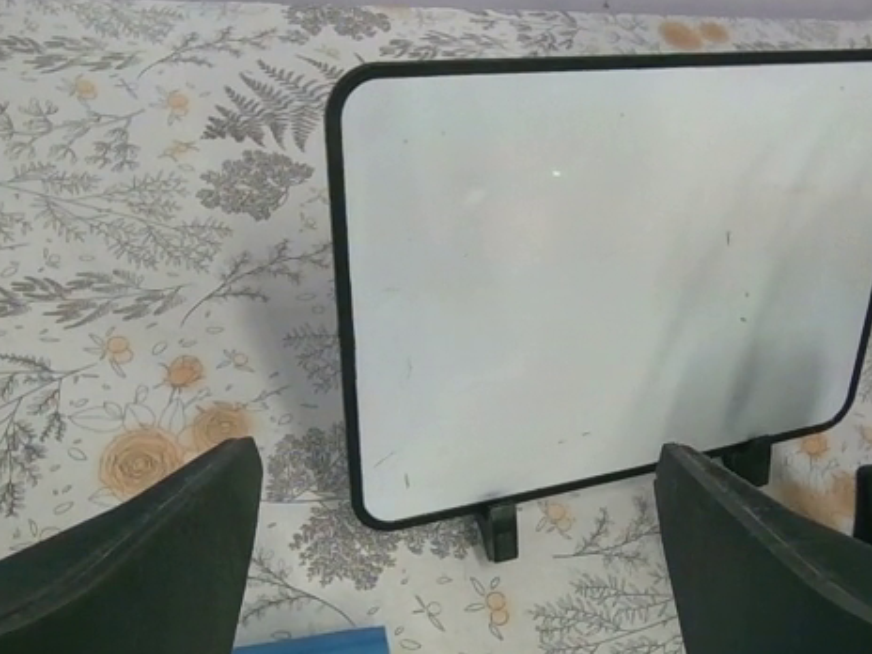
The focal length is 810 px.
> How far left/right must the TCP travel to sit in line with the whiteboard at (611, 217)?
6.3 centimetres right.
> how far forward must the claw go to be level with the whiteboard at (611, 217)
19.9 centimetres.
